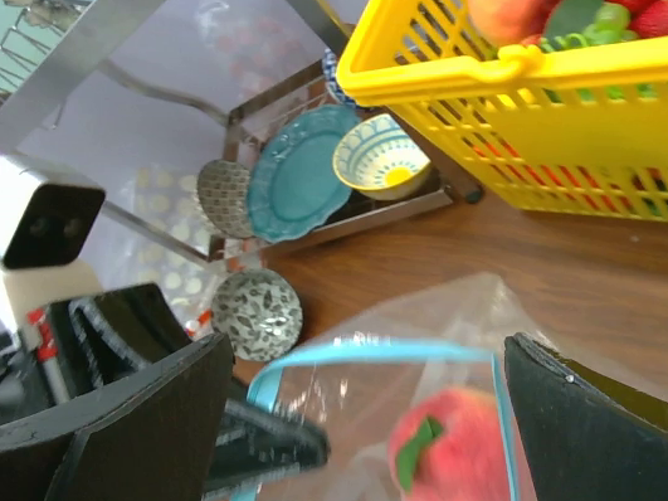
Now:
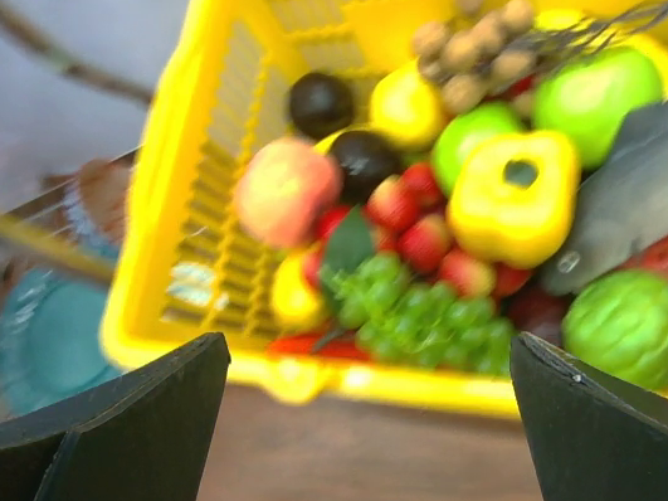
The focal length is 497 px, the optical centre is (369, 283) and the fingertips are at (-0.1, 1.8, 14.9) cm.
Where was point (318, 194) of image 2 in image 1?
out of view
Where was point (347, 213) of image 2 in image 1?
out of view
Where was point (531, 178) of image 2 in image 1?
out of view
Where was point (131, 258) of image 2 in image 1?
[370, 11]
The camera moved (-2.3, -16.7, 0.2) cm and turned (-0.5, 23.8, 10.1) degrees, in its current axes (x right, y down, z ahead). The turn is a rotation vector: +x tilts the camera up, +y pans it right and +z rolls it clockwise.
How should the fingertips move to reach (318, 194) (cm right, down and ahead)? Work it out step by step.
Same point in image 1: out of view, so can't triangulate
Depth by eye ≈ 36.2 cm
Right of the camera = (x - centre x) * depth / focal length = (318 - 369) * 36.2 / 497 = -3.7 cm
Down from the camera = (y - centre y) * depth / focal length = (194 - 283) * 36.2 / 497 = -6.5 cm
Offset = (right, down, depth) - fingertips = (-3.7, -6.5, 36.2) - (-0.1, 1.8, 14.9) = (-3.6, -8.3, 21.3) cm
Between the fingers? no
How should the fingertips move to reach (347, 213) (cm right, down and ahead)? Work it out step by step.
Same point in image 1: out of view, so can't triangulate
Depth by eye ≈ 36.0 cm
Right of the camera = (x - centre x) * depth / focal length = (347 - 369) * 36.0 / 497 = -1.6 cm
Down from the camera = (y - centre y) * depth / focal length = (213 - 283) * 36.0 / 497 = -5.1 cm
Offset = (right, down, depth) - fingertips = (-1.6, -5.1, 36.0) - (-0.1, 1.8, 14.9) = (-1.5, -6.9, 21.1) cm
Between the fingers? no
